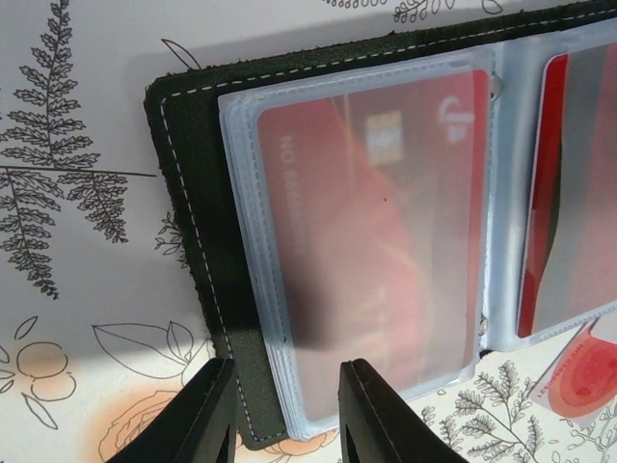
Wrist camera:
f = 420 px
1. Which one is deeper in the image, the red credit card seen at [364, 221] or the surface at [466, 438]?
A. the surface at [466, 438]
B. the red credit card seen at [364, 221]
A
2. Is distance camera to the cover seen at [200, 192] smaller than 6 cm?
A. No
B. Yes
A
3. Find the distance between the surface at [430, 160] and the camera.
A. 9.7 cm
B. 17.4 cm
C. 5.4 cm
A
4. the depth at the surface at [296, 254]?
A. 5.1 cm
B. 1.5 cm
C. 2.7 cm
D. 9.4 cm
D
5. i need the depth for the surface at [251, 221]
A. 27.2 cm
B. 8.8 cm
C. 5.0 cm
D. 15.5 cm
B
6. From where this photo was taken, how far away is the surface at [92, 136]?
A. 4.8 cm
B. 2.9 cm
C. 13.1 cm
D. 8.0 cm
D
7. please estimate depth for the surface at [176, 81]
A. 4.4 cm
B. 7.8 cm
B
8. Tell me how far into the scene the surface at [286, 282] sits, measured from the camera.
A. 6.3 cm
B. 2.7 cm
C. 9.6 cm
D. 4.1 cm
C
